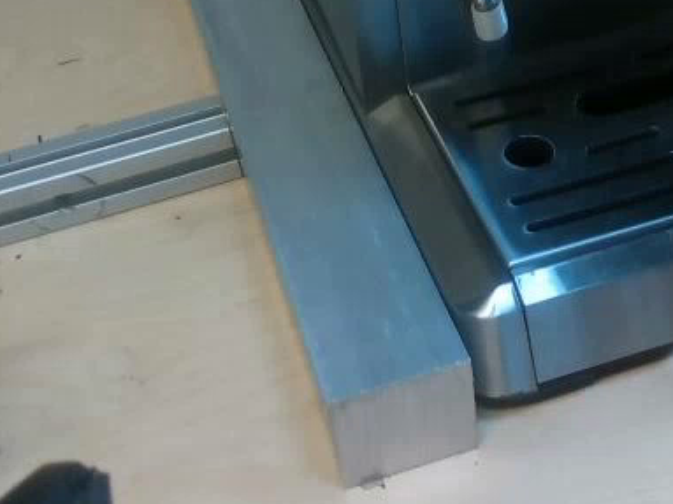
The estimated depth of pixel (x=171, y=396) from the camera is 0.42 m.
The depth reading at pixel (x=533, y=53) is 0.45 m.
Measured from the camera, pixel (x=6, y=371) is 0.44 m away.
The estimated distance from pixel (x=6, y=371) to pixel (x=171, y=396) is 0.07 m.
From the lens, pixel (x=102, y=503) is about 0.12 m away.
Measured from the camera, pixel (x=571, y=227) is 0.37 m away.
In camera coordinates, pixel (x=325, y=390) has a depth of 0.35 m.
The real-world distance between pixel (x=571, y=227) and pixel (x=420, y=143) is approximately 0.08 m.
